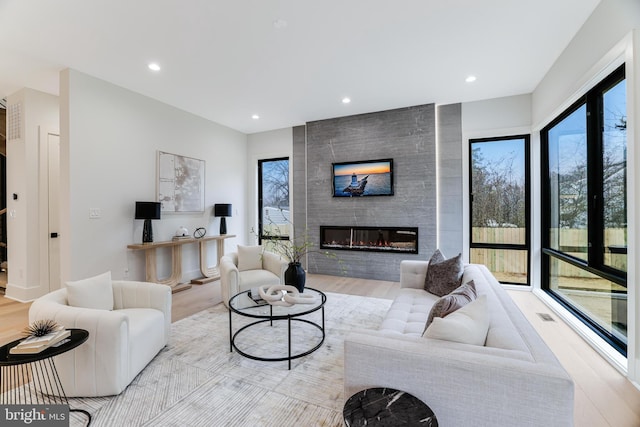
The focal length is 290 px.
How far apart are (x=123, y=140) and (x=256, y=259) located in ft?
8.36

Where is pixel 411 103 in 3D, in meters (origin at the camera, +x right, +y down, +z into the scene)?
(1.52, -1.82, 4.75)

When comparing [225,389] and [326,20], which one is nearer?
[225,389]

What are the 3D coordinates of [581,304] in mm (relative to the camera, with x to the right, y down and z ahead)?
(2929, 1019, 3207)

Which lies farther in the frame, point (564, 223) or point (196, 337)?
point (564, 223)

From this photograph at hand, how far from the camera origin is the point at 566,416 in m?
1.09

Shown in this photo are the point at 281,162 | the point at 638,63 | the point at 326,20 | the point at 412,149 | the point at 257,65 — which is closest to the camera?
the point at 638,63

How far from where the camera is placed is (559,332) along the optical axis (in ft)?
9.70

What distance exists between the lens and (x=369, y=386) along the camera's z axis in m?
1.36

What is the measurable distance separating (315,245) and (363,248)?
973 millimetres

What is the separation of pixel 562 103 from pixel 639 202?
70.0 inches

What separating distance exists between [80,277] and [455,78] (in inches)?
215

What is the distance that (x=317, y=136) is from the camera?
5.62 meters

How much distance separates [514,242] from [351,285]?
2649mm

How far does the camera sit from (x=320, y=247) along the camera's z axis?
18.4 ft

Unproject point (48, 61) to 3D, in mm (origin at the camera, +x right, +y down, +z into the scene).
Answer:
(-3135, -1755, 3307)

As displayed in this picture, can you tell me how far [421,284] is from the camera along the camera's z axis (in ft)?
10.5

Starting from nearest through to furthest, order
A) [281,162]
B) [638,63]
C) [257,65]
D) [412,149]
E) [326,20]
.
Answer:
[638,63], [326,20], [257,65], [412,149], [281,162]

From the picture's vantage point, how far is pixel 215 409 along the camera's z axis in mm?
1807

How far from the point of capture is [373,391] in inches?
50.1

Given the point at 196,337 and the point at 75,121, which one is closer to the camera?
the point at 196,337

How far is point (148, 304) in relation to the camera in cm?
254

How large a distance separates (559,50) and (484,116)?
1471 mm
